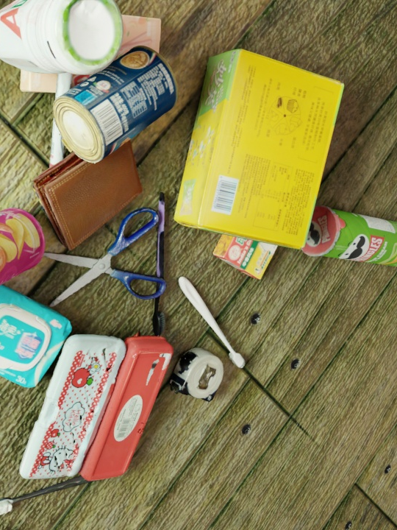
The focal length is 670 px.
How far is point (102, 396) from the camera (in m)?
0.795
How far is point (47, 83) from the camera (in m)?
0.708
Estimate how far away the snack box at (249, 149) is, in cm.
82.1
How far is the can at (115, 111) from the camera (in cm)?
68.4
